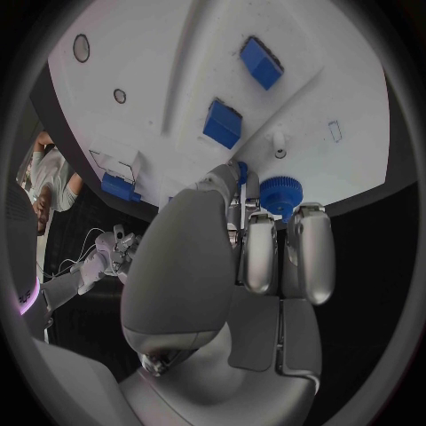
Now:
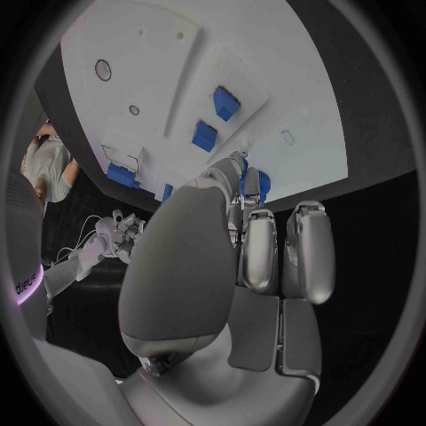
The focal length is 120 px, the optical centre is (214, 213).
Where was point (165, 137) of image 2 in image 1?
[164, 133]
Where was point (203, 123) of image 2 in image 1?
[221, 104]
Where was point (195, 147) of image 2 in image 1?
[208, 145]
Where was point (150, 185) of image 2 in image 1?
[152, 198]
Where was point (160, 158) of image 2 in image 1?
[160, 164]
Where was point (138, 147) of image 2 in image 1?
[132, 151]
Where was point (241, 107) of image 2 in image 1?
[284, 76]
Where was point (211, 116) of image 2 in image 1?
[234, 91]
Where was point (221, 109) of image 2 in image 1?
[260, 65]
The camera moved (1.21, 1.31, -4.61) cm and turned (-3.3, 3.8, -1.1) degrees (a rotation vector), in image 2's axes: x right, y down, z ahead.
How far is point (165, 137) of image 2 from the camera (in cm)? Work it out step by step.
In image 1: (164, 133)
Lens distortion: too large to triangulate
Depth by eye ~ 13.9 cm
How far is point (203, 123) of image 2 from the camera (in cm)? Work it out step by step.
In image 1: (221, 104)
Lens distortion: too large to triangulate
Depth by eye ~ 10.7 cm
